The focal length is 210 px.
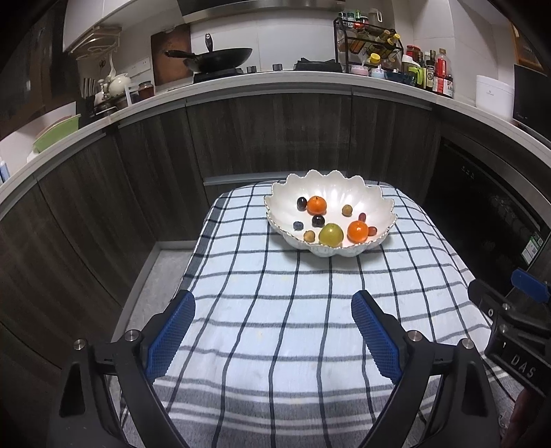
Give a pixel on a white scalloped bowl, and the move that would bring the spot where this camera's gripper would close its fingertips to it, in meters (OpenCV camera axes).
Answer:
(344,193), offset (0.185, -0.142, 0.388)

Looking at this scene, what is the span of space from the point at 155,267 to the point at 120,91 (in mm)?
1086

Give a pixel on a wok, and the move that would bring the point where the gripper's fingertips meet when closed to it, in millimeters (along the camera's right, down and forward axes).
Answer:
(220,58), offset (-220, -775, 512)

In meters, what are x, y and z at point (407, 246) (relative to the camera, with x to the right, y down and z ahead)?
(0.293, 0.026, 0.393)

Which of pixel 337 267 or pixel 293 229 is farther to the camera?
pixel 293 229

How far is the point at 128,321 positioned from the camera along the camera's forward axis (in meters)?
0.75

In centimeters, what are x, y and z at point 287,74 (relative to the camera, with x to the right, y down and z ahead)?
(4.6, -50.7, 53.1)

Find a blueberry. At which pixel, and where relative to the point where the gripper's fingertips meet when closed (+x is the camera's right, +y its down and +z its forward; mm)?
(298,225), offset (54, -54, 318)

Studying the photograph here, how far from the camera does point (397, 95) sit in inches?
21.57

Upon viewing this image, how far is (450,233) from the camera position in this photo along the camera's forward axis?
0.62m

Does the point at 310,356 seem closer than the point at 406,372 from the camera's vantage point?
No

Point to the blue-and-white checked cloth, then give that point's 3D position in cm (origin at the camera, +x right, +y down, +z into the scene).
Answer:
(292,310), at (3.1, 11.8, 31.7)

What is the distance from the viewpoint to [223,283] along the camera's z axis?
36.5 cm

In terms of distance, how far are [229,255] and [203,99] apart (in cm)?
57.0

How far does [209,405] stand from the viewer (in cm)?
18.8

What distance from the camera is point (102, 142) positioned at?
1.907 feet

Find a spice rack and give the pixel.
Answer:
[368,44]

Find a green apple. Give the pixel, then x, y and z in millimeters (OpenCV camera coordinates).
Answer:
(330, 234), at (107, 0, 382)

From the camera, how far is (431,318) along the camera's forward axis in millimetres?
261

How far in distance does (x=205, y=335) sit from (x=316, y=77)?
0.74 metres

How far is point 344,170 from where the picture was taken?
0.78m

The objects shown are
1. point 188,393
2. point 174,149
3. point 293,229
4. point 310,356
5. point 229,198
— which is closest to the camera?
point 188,393

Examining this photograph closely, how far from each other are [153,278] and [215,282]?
32.89 inches
